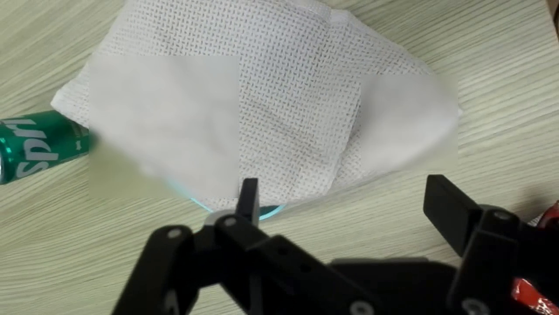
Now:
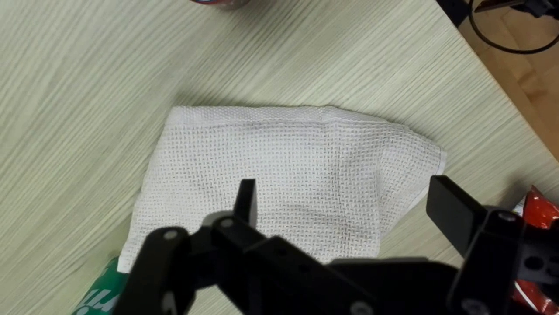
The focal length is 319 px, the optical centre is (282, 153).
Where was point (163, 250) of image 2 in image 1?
on the gripper
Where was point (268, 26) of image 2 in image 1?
out of view
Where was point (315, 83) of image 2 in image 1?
out of view
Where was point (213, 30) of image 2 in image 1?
out of view
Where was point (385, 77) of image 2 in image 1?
out of view
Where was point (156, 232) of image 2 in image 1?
on the gripper
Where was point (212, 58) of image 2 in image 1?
out of view
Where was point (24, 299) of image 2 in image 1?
out of view
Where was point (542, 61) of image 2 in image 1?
out of view
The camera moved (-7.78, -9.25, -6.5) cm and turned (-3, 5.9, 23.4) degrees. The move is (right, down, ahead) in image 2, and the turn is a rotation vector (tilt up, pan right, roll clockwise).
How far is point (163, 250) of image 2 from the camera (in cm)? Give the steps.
Same point in image 1: it moves with the camera, so can't triangulate
Depth ≈ 9.8 cm
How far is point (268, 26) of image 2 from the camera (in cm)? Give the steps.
Same point in image 1: out of view, so can't triangulate
Depth ≈ 30.2 cm
